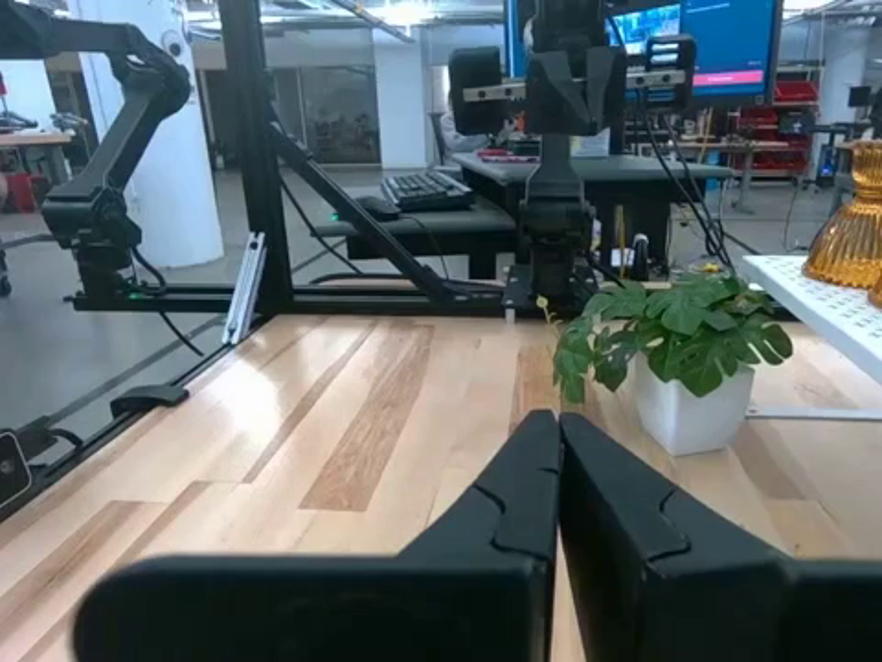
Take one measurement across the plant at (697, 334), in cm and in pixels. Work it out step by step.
Physical size ~ 15.7 cm
Edges: (559, 341), (783, 331)
Size in the image = sqrt((783 - 559)**2 + (341 - 331)**2) = 224 px
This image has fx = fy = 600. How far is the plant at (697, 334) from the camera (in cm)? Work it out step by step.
Distance from the camera = focal length * physical size / size in the image = 600 * 15.7 / 224 = 42.1 cm
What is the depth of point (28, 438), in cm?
41.1
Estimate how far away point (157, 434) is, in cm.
48.7
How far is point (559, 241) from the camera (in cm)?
72.5
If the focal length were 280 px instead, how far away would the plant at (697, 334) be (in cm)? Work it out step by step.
Distance from the camera = focal length * physical size / size in the image = 280 * 15.7 / 224 = 19.6 cm
